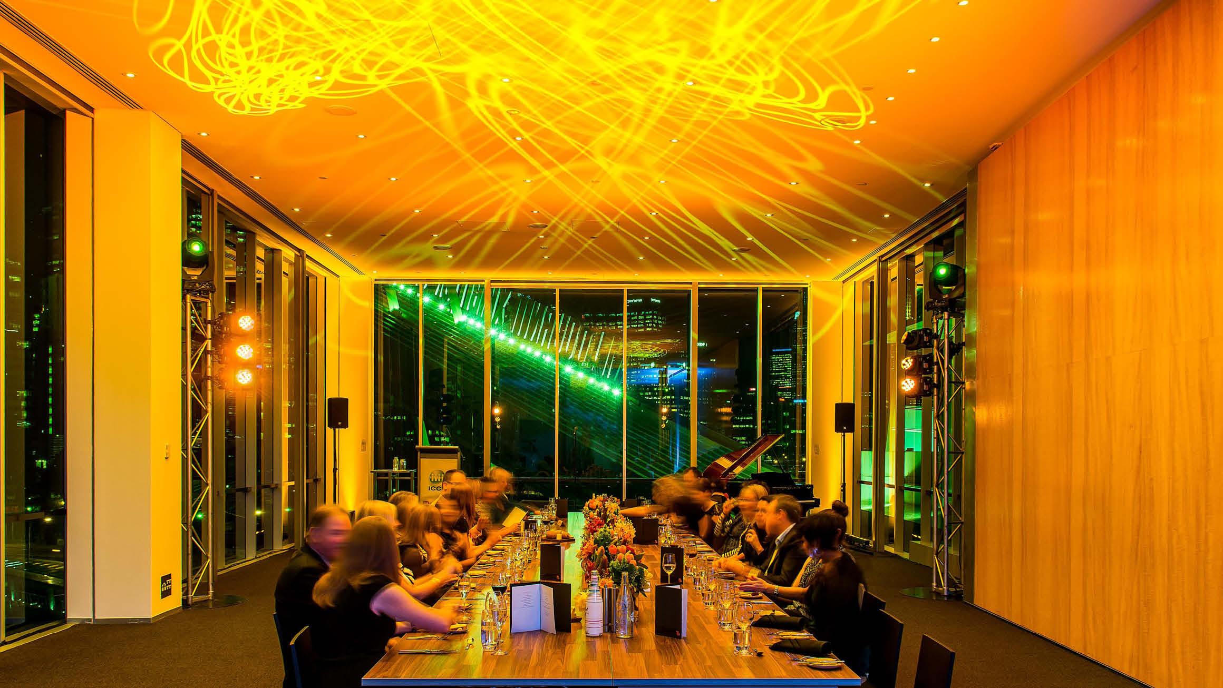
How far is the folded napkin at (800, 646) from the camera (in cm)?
389.8
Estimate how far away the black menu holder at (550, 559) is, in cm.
584.4
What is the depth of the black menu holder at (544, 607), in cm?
423.0
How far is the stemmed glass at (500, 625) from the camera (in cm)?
396.7
